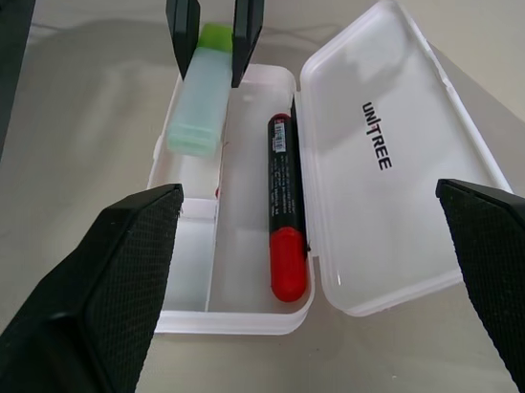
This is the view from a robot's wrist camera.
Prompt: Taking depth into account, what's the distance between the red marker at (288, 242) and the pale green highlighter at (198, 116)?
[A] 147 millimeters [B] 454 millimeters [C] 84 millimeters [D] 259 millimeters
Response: C

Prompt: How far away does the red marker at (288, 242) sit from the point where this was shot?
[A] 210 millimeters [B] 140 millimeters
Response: A

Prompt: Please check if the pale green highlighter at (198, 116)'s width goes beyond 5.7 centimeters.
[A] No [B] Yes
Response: A

